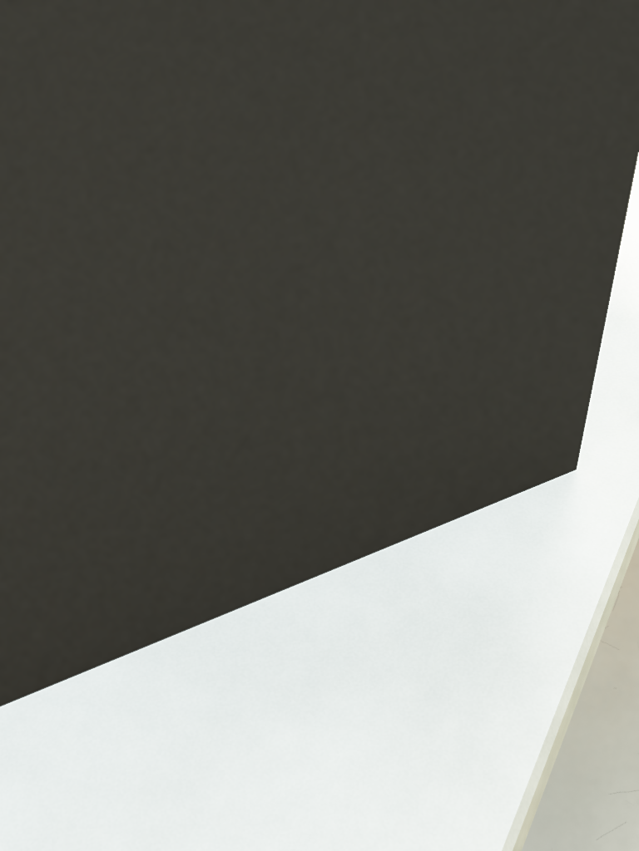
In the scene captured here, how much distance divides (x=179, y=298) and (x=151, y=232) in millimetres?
18

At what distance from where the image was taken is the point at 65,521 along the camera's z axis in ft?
0.875

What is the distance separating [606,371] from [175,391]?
17.4cm

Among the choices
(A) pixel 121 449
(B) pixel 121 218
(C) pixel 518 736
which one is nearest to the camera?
(B) pixel 121 218

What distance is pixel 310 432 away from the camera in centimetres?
28.7

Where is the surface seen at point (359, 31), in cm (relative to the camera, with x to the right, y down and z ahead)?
(0.7, -7.2, 22.5)

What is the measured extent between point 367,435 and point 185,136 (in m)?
0.101

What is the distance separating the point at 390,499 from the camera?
1.045ft

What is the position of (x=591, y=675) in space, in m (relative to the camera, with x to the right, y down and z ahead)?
(0.227, 0.209, 1.025)

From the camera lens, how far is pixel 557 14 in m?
0.245

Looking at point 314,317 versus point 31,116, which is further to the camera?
point 314,317

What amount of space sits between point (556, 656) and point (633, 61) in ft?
0.468

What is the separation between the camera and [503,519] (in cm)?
33.8

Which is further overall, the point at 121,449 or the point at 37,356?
the point at 121,449

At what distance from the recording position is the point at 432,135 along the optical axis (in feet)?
0.817

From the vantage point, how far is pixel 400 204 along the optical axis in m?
0.257

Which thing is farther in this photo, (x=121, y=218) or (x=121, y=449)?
(x=121, y=449)

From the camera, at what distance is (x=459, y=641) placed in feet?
1.011

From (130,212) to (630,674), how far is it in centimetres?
88.8

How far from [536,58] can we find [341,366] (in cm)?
7.8

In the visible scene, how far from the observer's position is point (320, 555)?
12.56 inches

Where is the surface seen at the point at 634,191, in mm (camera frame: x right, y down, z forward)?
(118, -88, 460)

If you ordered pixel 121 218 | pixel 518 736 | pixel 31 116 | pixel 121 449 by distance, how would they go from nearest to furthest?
pixel 31 116 < pixel 121 218 < pixel 121 449 < pixel 518 736
